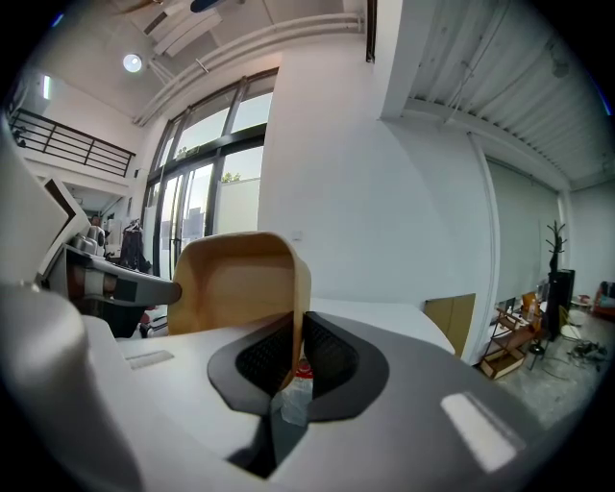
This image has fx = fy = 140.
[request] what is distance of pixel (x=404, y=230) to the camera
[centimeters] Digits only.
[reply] 99.6
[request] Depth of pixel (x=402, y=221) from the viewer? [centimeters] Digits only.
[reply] 100.1
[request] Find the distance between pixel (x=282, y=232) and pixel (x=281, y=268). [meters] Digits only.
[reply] 1.084
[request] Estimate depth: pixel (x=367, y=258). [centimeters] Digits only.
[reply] 105.1
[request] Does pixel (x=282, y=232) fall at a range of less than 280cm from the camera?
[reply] yes
